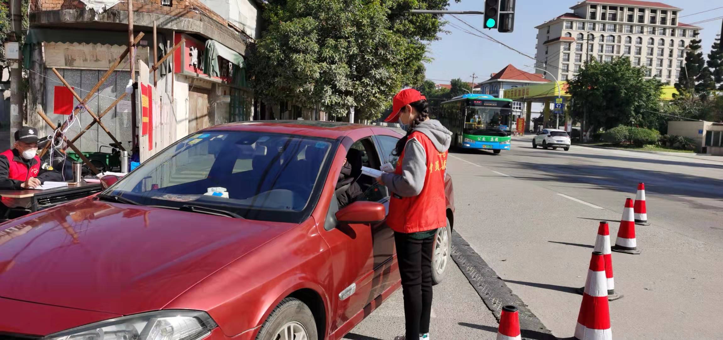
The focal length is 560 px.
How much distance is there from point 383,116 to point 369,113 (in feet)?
82.8

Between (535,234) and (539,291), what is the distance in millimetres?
2807

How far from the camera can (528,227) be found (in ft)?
28.0

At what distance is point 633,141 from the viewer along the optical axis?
48.6 m

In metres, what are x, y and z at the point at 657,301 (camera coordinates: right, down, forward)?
(2.71, 1.20, 5.09)

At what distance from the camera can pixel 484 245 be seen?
7246 millimetres

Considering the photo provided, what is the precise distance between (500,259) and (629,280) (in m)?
1.39

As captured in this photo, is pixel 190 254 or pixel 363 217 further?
pixel 363 217

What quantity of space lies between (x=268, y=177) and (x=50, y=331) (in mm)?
1640

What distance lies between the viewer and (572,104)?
5834cm

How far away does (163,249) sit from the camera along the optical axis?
2629 mm

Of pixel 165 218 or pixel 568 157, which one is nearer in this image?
pixel 165 218

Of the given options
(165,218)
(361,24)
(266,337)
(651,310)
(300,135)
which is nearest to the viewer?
(266,337)

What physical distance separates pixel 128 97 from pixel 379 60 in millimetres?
8590

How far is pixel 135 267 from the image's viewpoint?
8.04 ft

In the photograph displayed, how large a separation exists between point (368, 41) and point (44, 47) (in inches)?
370

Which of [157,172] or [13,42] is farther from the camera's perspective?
[13,42]

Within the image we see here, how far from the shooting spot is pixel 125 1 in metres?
12.5

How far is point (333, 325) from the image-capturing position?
125 inches

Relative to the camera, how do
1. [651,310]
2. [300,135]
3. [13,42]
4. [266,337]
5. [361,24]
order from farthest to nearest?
[361,24] > [13,42] > [651,310] > [300,135] > [266,337]

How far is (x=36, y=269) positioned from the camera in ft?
8.02

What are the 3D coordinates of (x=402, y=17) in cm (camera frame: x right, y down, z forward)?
(183, -669, 2455)

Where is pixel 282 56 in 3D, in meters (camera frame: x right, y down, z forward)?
(-2.45, -3.52, 17.25)
